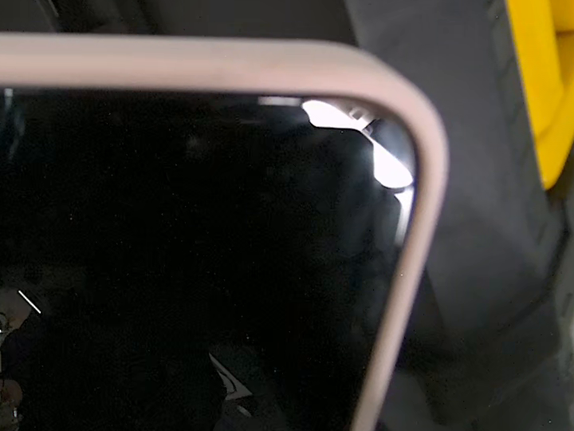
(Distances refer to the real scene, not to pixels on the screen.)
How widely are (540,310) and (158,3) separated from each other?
0.111m

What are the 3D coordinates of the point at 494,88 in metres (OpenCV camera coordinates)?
(0.039, -0.024, 0.120)

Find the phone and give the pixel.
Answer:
(128, 329)

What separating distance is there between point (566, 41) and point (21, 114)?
0.157 m

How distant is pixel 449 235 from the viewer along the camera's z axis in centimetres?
13.4

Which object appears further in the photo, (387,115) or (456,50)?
(456,50)

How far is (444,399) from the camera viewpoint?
15.4 cm

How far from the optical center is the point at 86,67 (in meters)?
0.055

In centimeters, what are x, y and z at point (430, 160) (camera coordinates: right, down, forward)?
(1.5, -0.6, 6.8)

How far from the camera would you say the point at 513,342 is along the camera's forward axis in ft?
0.496

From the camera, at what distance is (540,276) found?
0.150 meters

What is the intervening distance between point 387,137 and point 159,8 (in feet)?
0.260

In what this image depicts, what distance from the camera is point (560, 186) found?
155mm

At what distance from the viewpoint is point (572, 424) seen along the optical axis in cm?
17.6

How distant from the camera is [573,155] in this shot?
16.2cm
